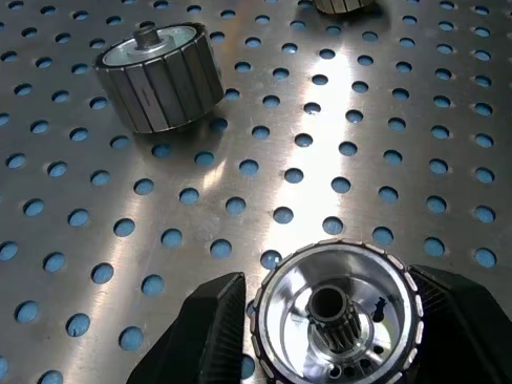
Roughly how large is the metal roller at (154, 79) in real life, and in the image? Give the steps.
Real size ~ 3.6 cm
Opposite edges: (110, 98), (212, 56)
Size in pixels = sqrt((212 - 110)**2 + (98 - 56)**2) = 110 px
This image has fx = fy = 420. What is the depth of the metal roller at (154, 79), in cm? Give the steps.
Depth = focal length * real size / size in pixels = 420 * 3.6 / 110 = 13.7 cm
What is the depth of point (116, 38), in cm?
18.0
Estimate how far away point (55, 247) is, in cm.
12.4
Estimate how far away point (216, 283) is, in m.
0.104
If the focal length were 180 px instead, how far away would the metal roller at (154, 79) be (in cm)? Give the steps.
Depth = focal length * real size / size in pixels = 180 * 3.6 / 110 = 5.9 cm
